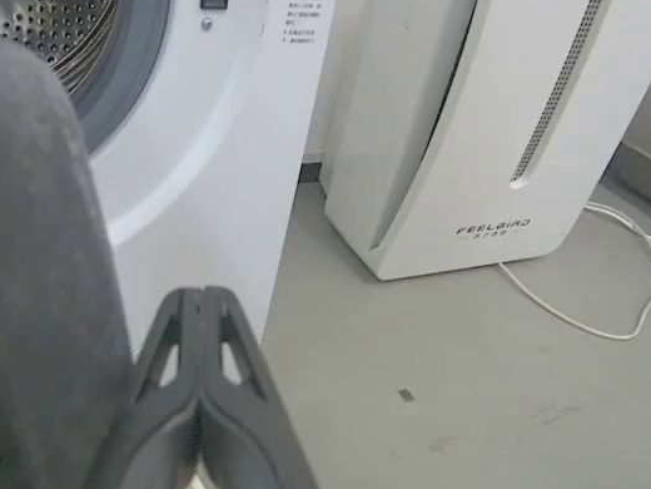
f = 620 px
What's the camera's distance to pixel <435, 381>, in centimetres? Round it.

88 centimetres or so.

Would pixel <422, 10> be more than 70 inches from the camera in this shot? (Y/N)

N

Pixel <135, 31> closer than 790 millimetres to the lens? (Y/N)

Y

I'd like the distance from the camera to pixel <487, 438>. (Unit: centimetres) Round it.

Somewhere near 82 centimetres.

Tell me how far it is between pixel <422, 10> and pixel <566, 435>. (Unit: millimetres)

roughly 591 millimetres

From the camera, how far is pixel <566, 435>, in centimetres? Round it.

The depth is 86 centimetres.

